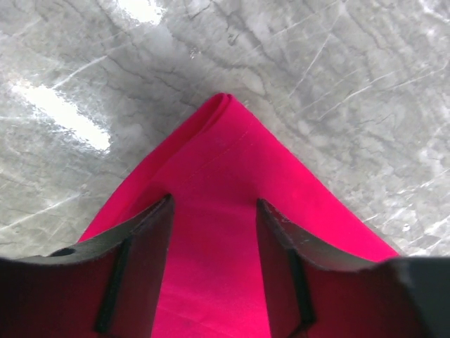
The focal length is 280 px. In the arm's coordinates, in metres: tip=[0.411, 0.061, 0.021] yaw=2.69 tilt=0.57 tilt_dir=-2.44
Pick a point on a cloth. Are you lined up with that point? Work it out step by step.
Cloth: pixel (221, 162)
Going straight down, the gripper lands at: (211, 198)
Offset right in the picture ≈ 0.005 m
Offset up in the picture ≈ 0.021 m
Picture right, in the arm's axes = (cos(yaw), sin(yaw)) = (cos(2.69), sin(2.69)) = (-0.900, 0.436)
Picture up, in the arm's axes = (-sin(yaw), cos(yaw)) = (-0.436, -0.900)
Move = offset right × picture right + offset up × picture up = 0.005 × (-0.900, 0.436) + 0.021 × (-0.436, -0.900) = (-0.014, -0.017) m
Goal = tip + move = (0.411, 0.061) + (-0.014, -0.017) = (0.397, 0.044) m
Length of the move = √((-0.014)² + (-0.017)²) = 0.022 m
Lined up (within 0.02 m)? 0.022 ≥ 0.02, so no
